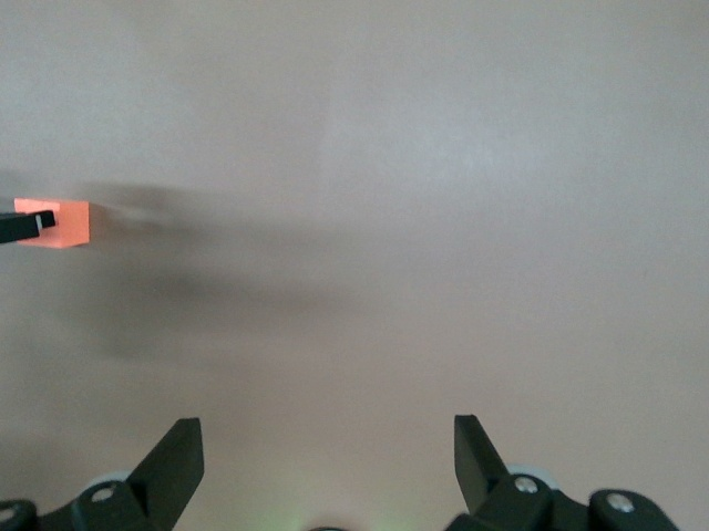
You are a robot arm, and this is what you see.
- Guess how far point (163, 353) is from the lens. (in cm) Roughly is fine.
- 66 cm
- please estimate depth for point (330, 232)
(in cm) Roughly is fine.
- 61 cm
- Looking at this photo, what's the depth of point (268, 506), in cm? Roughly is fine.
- 71 cm
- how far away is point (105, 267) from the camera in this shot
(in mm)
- 639 mm
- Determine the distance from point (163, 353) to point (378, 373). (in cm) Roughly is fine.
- 33 cm
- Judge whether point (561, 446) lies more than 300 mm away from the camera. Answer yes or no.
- Yes
